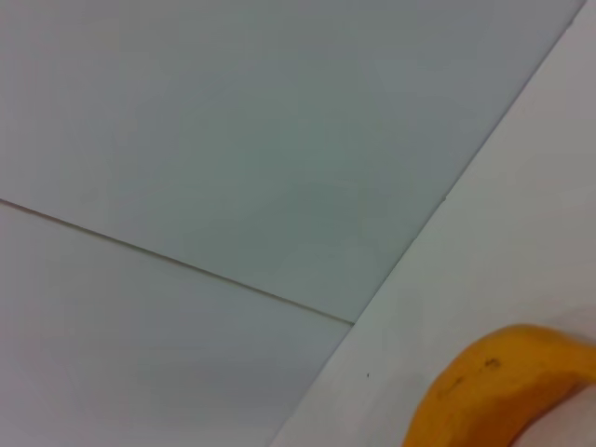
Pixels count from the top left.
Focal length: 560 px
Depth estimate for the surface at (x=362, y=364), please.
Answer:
In camera coordinates, the surface at (x=362, y=364) has a depth of 17.6 in.
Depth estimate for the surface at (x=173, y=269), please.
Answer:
In camera coordinates, the surface at (x=173, y=269) has a depth of 18.2 in.
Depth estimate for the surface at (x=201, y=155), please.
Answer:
In camera coordinates, the surface at (x=201, y=155) has a depth of 15.6 in.
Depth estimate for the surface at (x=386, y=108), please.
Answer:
In camera coordinates, the surface at (x=386, y=108) has a depth of 14.6 in.
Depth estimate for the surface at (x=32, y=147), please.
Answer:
In camera coordinates, the surface at (x=32, y=147) has a depth of 15.6 in.
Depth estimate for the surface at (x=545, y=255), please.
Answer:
In camera coordinates, the surface at (x=545, y=255) has a depth of 10.8 in.
